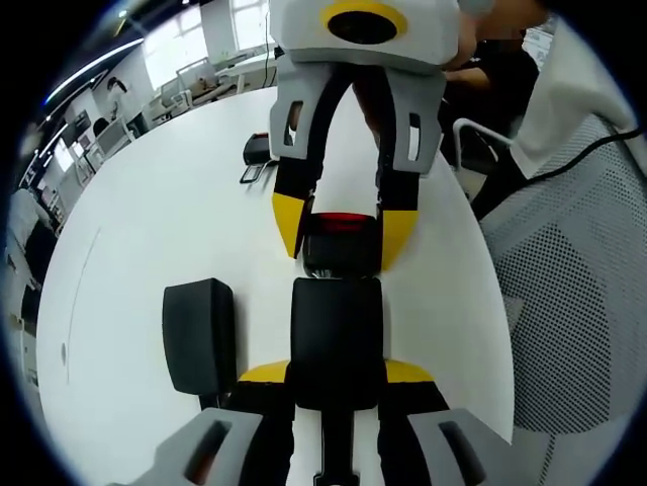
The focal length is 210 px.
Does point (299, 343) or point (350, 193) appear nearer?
point (299, 343)

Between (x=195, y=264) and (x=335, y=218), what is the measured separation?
0.406 ft

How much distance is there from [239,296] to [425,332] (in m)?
0.13

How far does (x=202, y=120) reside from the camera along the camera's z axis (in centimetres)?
32.4

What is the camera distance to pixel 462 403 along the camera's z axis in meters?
0.10

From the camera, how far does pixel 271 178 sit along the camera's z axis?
0.20 meters

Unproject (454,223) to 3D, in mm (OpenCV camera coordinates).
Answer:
(112, -32, 172)

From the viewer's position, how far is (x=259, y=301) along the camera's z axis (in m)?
0.14

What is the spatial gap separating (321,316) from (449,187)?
190 mm

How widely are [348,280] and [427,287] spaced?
0.07m

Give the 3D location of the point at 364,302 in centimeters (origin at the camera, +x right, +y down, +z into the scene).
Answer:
(1.6, 2.2, 10.5)

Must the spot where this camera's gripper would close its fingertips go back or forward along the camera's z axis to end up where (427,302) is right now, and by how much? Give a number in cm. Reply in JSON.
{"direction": "forward", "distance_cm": 2.3}

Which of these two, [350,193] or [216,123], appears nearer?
[350,193]

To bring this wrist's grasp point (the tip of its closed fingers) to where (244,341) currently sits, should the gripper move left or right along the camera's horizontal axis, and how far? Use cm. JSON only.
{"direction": "left", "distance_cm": 6.3}

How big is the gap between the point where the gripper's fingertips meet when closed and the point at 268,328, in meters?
0.05

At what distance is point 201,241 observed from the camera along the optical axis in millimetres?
167

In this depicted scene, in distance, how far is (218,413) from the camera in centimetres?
5.2

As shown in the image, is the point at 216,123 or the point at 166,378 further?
the point at 216,123

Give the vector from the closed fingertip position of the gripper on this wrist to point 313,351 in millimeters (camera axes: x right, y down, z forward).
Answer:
(-12, -13, -20)

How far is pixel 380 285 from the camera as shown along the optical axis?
0.363 feet

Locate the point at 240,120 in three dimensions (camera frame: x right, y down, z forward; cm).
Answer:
(-16.0, -23.8, 29.2)

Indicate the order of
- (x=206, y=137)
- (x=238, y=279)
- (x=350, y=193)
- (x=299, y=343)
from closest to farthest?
(x=299, y=343) < (x=238, y=279) < (x=350, y=193) < (x=206, y=137)

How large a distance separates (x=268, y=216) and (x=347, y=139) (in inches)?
5.80

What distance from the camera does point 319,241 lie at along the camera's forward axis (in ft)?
0.45

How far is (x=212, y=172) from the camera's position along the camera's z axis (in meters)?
0.22

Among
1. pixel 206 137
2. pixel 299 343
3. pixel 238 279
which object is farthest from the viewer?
pixel 206 137

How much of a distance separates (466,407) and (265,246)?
0.19 m
